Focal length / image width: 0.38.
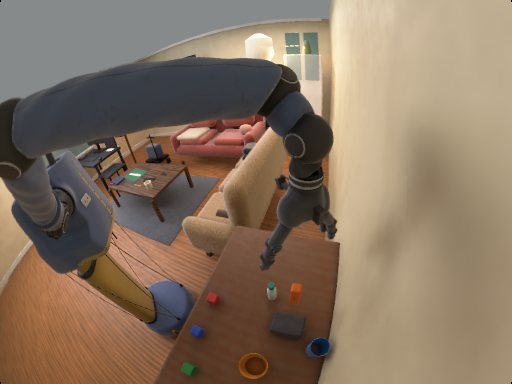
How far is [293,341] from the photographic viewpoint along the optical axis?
0.586 meters

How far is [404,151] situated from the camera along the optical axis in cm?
28.5

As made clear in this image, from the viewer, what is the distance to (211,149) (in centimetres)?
320.1

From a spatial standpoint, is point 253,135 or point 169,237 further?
point 253,135

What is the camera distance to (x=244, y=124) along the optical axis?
3.218 meters

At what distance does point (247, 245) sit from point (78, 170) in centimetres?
98.0

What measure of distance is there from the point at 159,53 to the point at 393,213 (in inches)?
235.52

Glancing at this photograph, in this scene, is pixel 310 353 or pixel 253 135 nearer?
pixel 310 353

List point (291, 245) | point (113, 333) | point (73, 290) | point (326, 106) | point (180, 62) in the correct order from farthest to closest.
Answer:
point (326, 106), point (73, 290), point (113, 333), point (291, 245), point (180, 62)

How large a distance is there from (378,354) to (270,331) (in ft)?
1.670

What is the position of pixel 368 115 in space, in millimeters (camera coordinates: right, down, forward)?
(401, -273, 566)

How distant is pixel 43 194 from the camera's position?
22.8 cm

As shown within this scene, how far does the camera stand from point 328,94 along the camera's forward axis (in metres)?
3.492

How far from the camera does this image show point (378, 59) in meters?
0.384

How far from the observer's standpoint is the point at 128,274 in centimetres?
115.4

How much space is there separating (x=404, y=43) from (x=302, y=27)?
3.960 meters

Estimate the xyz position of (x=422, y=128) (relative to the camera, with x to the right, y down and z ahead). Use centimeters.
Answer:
(26.3, -10.0, 21.1)

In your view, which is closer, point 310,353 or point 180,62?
point 180,62

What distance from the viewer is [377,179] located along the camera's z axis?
1.490 ft

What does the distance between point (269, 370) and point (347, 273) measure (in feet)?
1.580

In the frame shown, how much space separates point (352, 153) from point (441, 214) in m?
0.813

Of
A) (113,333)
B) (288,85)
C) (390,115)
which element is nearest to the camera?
(288,85)

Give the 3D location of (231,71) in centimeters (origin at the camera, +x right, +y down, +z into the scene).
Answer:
(-2.9, -14.4, 19.7)
